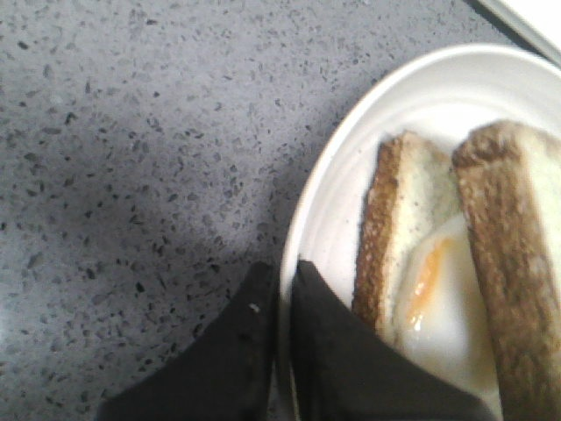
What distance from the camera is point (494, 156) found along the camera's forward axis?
0.123 meters

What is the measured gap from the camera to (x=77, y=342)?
0.108 m

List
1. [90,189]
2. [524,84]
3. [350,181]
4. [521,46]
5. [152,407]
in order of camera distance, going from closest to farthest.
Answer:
[152,407] < [90,189] < [350,181] < [524,84] < [521,46]

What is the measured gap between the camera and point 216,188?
0.129 m

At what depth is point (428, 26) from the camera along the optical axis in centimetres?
18.0

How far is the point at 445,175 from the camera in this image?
0.147 metres

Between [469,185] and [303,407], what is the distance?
0.078 m

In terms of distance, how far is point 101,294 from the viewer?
0.366ft

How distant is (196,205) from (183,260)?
0.052 ft

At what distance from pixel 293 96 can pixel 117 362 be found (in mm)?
95

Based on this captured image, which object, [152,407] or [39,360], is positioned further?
[39,360]

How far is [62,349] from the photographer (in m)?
0.106

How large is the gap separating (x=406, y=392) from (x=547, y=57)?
20.6 centimetres

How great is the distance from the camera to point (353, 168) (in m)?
0.154

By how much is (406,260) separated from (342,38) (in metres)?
0.083

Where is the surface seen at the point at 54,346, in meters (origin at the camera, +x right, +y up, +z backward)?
(-0.055, -0.038, -0.106)

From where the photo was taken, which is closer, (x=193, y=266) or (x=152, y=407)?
(x=152, y=407)

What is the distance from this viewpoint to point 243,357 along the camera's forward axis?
7.3cm

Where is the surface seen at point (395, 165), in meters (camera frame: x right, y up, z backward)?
(0.039, 0.009, -0.148)

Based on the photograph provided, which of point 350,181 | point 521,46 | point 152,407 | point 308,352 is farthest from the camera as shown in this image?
point 521,46

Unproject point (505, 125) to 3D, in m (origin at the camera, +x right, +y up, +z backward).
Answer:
(0.064, 0.019, -0.124)

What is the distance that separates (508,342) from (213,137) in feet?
0.322

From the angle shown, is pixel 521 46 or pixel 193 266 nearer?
pixel 193 266
